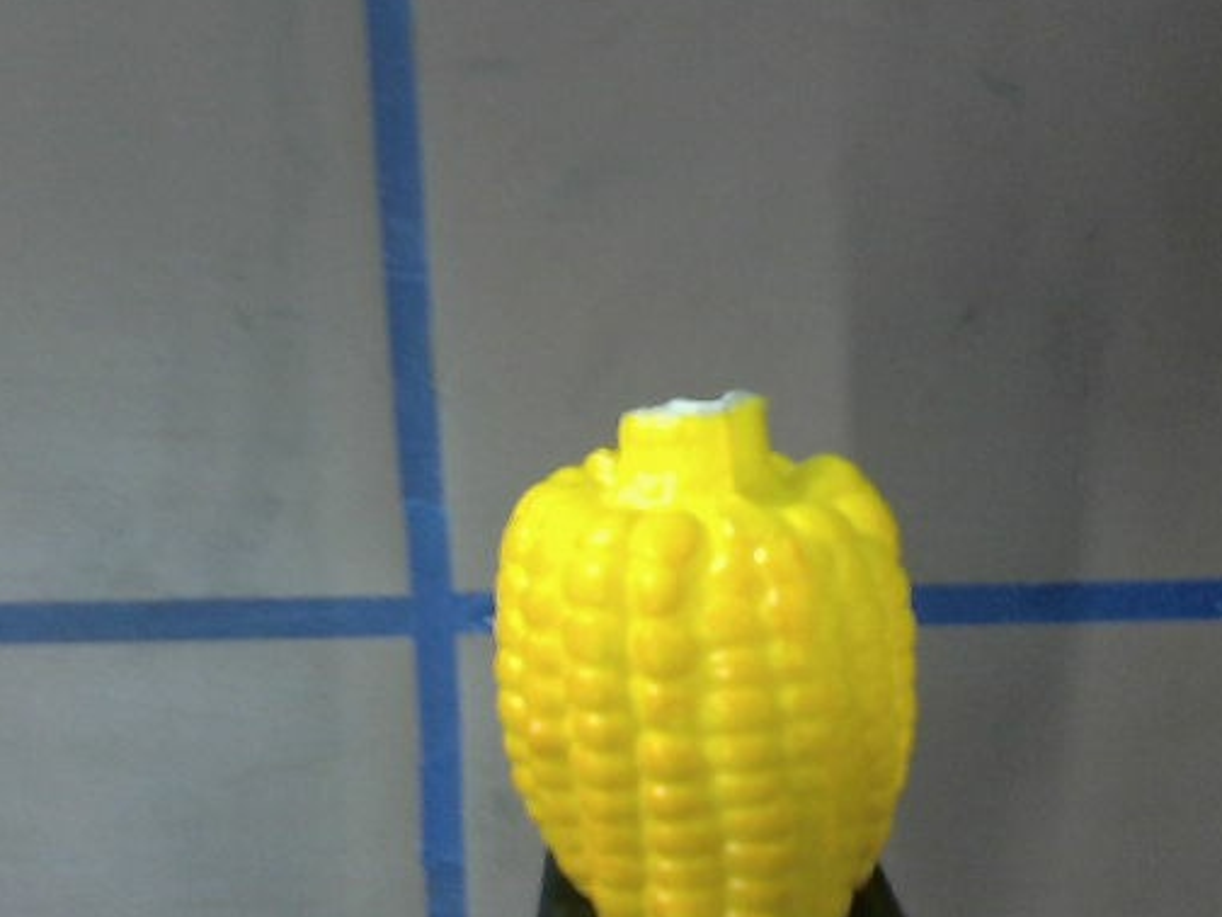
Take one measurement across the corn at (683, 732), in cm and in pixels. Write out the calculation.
True span: about 4.7 cm
Edges: (505, 732), (912, 732)
Span in pixels = 912 - 505 = 407 px
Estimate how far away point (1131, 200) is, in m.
0.245
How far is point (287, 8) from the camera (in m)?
0.234
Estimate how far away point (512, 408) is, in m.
0.252
